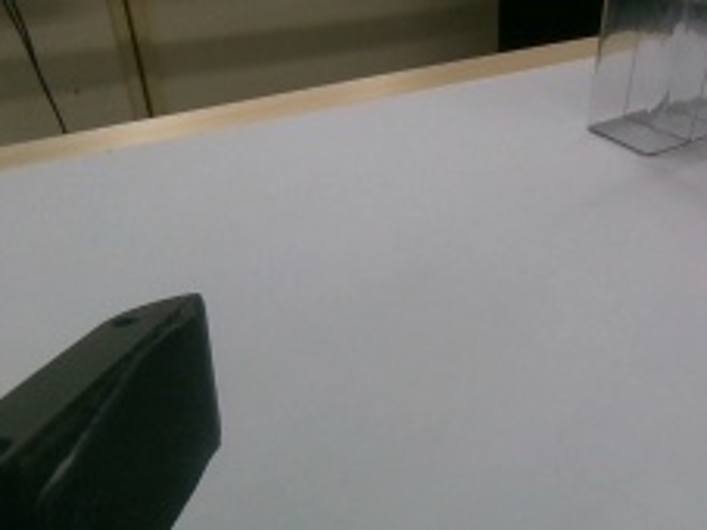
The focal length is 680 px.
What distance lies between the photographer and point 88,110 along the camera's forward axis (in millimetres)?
1485

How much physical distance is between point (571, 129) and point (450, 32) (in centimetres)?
144.1

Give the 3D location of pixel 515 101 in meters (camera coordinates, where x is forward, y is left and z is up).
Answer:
(0.498, -0.122, 0.123)

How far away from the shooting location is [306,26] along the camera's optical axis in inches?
63.27

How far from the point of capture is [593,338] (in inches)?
10.57

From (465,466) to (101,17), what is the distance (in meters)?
1.414

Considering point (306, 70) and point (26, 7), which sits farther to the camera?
point (306, 70)

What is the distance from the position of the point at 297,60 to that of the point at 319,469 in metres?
1.523

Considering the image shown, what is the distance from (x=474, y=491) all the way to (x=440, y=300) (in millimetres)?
102

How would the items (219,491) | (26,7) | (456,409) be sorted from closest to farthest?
(219,491) < (456,409) < (26,7)

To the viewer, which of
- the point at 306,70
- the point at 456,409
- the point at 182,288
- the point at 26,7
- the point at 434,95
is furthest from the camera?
the point at 306,70

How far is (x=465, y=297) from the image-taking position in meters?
0.296

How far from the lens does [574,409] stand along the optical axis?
9.30 inches

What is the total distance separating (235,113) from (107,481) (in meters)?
0.499

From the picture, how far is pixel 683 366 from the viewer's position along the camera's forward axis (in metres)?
0.251

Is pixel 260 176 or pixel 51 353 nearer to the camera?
pixel 51 353

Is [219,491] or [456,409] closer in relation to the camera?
[219,491]

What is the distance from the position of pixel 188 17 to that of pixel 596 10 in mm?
840

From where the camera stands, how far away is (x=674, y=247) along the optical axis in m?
0.322

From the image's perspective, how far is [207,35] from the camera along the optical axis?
1.528 m

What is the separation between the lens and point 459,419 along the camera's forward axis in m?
0.237

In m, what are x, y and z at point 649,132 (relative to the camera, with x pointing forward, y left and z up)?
(0.409, -0.189, 0.085)

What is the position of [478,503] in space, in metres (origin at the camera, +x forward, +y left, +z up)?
(0.206, -0.039, -0.074)
